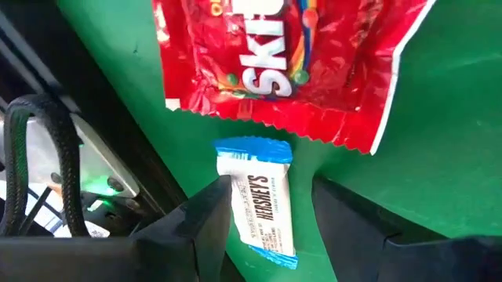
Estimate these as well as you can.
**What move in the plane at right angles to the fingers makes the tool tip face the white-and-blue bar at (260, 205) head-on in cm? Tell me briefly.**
Go 0.6 centimeters to the left and 1.5 centimeters down.

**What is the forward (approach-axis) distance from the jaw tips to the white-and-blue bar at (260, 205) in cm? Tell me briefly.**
Still 0.9 centimeters.

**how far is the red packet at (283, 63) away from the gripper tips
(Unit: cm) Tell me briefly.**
About 5.7 centimeters from the red packet at (283, 63).

